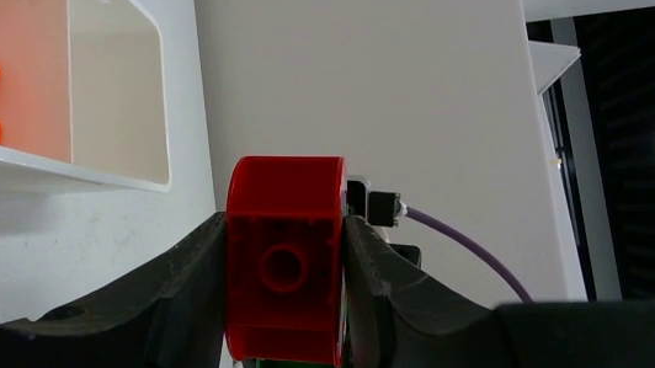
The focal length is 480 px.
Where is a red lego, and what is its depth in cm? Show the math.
Pixel: (285, 203)
Endpoints: (283, 360), (287, 157)
Apparent size = √((287 − 283)² + (360 − 157)²) = 203 px
True size ≈ 5.8 cm
Depth = focal length × true size / apparent size = 480 × 5.8 / 203 = 13.7 cm
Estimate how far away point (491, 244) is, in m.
0.762
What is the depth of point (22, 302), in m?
0.329
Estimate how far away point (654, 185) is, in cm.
281.5
